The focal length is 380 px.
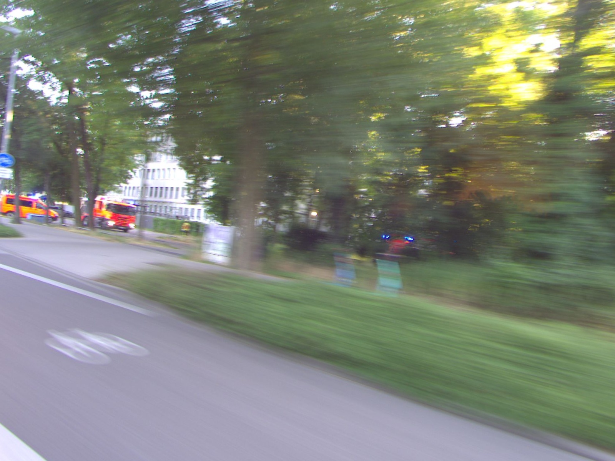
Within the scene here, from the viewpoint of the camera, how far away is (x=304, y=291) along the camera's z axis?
248 inches

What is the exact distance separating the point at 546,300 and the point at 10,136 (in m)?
28.7

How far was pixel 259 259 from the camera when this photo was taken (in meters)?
13.6

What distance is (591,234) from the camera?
11223 millimetres

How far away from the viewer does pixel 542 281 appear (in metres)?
8.96

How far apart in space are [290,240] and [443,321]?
41.0ft

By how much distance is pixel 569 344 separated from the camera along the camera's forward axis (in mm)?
3996

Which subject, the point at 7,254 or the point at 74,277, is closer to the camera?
the point at 74,277

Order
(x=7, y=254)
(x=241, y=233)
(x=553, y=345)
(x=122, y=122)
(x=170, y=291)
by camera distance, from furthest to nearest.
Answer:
1. (x=7, y=254)
2. (x=122, y=122)
3. (x=241, y=233)
4. (x=170, y=291)
5. (x=553, y=345)

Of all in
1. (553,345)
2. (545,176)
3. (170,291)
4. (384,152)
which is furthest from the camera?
(545,176)

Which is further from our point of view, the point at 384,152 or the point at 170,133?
the point at 170,133

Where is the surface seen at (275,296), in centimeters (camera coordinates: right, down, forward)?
(-51, 102, 599)

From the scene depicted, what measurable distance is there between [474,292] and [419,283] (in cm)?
182

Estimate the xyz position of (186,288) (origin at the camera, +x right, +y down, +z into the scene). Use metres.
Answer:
(-2.10, 0.97, 6.59)

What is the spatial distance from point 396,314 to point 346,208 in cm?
1008

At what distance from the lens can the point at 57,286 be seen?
306 inches

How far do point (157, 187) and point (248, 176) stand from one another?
67266 millimetres

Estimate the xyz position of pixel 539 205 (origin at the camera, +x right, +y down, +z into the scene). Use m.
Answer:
(6.45, -0.68, 10.53)

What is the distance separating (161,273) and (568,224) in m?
10.5

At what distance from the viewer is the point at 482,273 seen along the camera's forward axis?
10908 millimetres

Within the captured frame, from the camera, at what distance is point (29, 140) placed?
20633 mm

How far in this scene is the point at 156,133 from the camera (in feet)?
29.4

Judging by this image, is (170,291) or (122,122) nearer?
(170,291)
